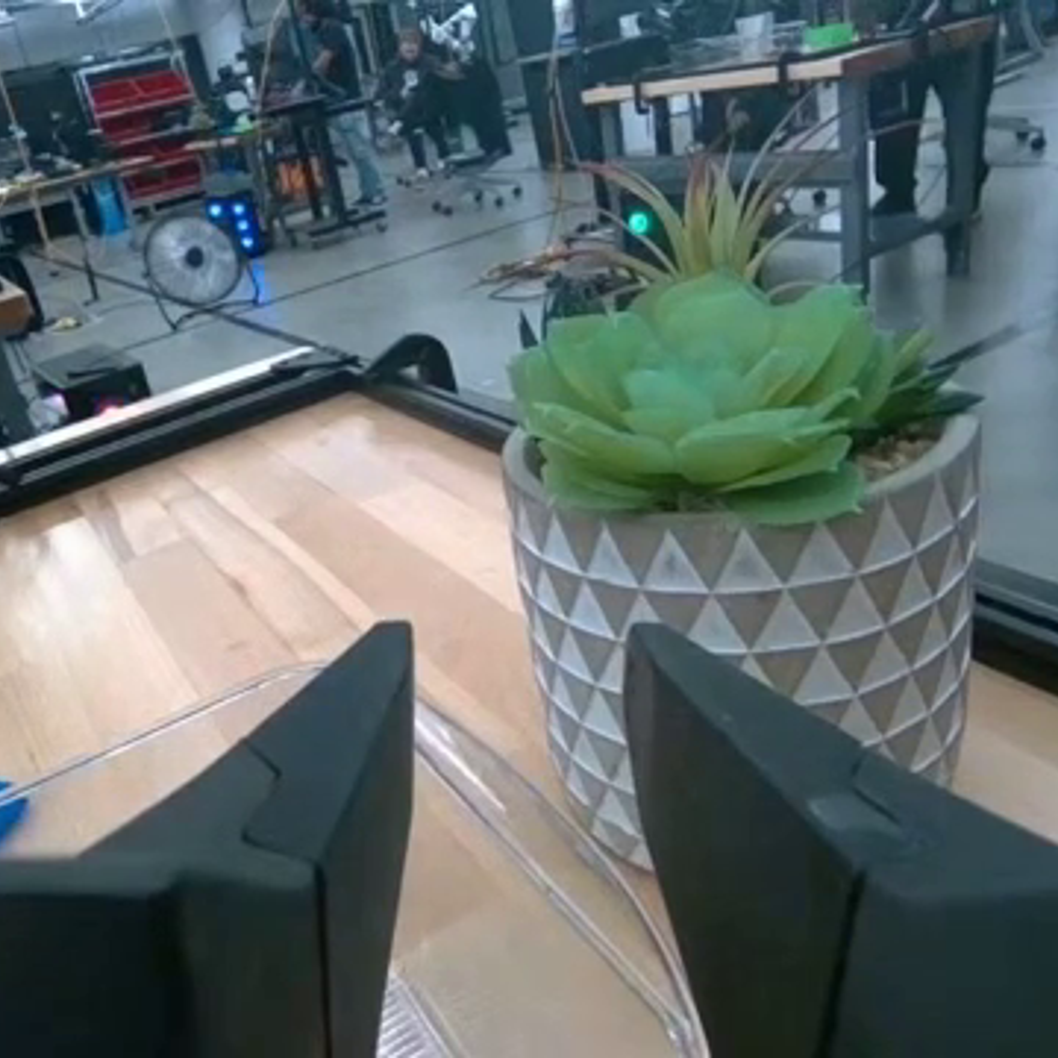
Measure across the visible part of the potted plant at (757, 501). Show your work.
True size ~ 11.5 cm
Edges: (511, 529), (975, 478)
Size in pixels = sqrt((975 - 511)**2 + (529 - 478)**2) = 467 px
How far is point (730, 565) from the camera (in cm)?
22.7
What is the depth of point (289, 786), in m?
0.07
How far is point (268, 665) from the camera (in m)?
0.45
